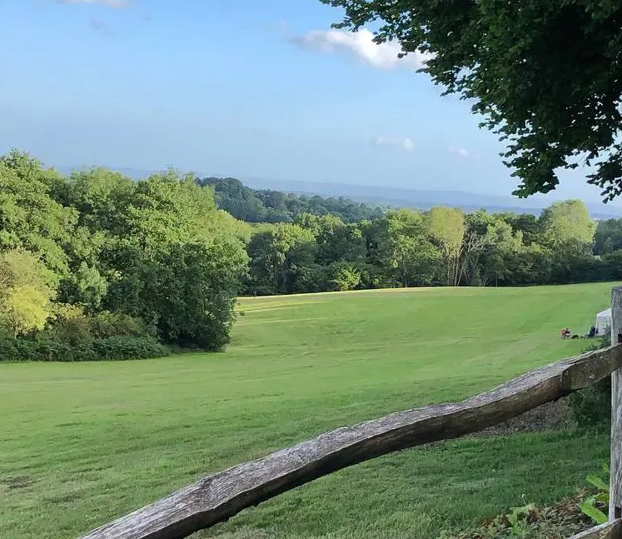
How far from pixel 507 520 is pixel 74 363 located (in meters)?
44.7

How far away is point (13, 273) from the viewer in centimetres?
5088

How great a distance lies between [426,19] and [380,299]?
63.4m

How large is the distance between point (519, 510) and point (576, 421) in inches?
213

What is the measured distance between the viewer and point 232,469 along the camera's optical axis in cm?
238

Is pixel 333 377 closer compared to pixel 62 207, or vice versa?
pixel 333 377

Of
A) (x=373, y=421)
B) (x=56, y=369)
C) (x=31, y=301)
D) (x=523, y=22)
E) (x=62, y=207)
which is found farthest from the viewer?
(x=62, y=207)

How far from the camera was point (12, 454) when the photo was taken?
14.7 m

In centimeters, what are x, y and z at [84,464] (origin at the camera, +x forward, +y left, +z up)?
(1313, 362, -313)

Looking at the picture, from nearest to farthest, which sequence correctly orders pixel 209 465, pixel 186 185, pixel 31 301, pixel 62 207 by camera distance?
pixel 209 465 → pixel 31 301 → pixel 62 207 → pixel 186 185

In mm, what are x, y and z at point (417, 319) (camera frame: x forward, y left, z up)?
(61841, -8163, -3847)

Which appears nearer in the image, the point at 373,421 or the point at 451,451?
the point at 373,421

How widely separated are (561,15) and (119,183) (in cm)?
5767

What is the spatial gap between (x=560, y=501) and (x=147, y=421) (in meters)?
12.7

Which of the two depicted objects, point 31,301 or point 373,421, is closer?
point 373,421

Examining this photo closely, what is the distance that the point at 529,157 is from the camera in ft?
37.3

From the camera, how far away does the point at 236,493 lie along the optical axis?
2.25 metres

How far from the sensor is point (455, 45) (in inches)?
435

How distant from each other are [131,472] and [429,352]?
98.4ft

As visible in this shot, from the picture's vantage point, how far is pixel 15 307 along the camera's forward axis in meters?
49.2

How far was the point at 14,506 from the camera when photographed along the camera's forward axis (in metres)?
10.4

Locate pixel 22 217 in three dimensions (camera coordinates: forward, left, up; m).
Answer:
(57.43, 19.77, 3.49)

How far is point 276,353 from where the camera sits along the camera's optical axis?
51020 mm
